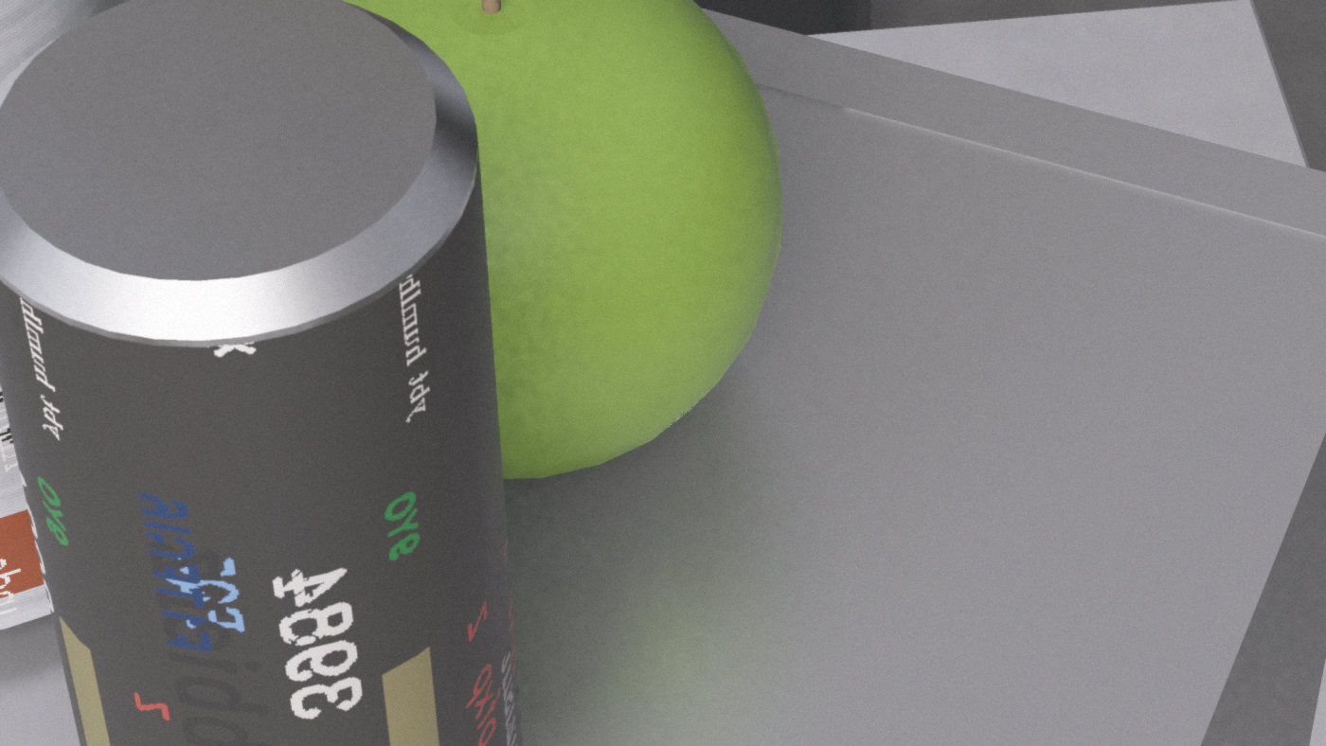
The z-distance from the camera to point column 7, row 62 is 416mm.
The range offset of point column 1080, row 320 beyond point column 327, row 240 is 178mm.
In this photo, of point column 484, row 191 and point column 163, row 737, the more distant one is point column 484, row 191.
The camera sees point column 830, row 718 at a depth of 473mm.
